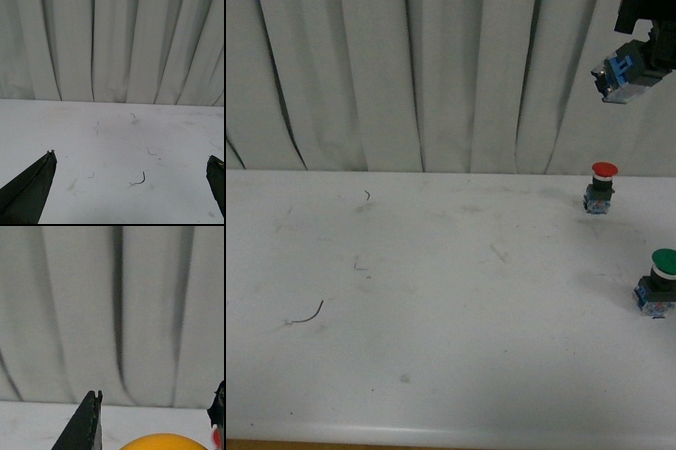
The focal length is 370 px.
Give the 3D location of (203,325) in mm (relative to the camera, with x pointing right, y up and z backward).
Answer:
(103, 14, -416)

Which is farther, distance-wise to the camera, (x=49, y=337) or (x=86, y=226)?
(x=49, y=337)

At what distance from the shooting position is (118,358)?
0.47m

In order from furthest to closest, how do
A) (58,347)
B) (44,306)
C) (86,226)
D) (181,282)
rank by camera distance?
(58,347) > (44,306) > (181,282) > (86,226)

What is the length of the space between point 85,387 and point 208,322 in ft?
0.65

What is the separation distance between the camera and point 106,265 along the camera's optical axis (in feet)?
1.27

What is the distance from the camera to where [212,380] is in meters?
0.47

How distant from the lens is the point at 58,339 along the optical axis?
471 millimetres

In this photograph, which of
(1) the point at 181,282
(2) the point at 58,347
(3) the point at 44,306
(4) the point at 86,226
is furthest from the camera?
(2) the point at 58,347

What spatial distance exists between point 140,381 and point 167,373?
39mm

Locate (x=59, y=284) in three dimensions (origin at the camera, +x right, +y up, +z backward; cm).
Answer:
(-5.8, 5.9, -40.6)

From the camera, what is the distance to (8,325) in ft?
1.53

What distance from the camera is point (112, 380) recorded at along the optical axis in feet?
1.63

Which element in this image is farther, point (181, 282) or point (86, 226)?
point (181, 282)

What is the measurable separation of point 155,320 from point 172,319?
19 mm

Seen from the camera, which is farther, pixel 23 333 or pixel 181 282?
pixel 23 333

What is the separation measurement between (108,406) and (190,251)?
10.66 inches

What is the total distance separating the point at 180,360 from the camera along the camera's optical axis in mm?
455

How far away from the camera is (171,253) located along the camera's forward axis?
14.51 inches

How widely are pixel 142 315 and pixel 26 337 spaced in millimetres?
159

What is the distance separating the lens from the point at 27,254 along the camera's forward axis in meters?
0.40

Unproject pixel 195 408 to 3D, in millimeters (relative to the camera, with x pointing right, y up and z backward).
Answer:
(117, -99, -522)

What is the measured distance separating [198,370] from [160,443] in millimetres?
393
